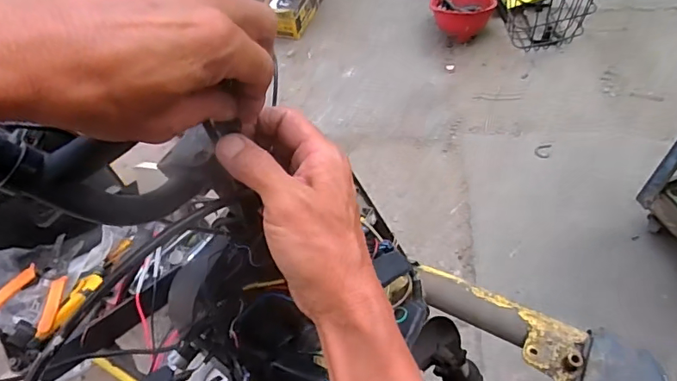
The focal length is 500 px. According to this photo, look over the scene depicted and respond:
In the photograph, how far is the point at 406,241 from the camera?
49.62 inches

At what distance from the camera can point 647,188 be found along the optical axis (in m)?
1.09

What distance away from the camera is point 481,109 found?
4.864ft

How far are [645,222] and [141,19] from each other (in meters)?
1.26

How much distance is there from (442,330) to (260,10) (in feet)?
1.49

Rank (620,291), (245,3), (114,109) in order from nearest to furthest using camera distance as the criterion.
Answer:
(114,109) → (245,3) → (620,291)

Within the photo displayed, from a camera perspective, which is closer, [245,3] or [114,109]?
[114,109]

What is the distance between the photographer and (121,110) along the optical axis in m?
0.22

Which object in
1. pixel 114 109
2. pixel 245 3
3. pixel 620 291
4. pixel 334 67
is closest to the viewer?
pixel 114 109

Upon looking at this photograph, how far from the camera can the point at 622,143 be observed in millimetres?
1317

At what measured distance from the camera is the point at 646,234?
3.832ft

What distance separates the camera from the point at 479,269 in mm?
1183

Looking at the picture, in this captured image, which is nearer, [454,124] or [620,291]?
[620,291]

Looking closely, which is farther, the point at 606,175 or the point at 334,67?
the point at 334,67

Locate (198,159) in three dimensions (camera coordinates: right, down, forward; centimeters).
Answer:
(-9.8, -2.2, 34.6)

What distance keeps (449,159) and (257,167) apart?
117.0 centimetres

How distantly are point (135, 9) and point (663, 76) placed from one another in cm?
154.2

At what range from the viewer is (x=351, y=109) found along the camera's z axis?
1551 millimetres

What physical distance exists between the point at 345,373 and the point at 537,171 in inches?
47.46

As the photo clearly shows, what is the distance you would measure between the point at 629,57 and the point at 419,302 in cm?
137.4

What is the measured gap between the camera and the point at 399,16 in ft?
5.66

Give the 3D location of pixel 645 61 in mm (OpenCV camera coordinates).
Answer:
(878, -369, 1419)

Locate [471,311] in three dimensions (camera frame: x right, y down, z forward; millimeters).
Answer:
(151, 137, 567)
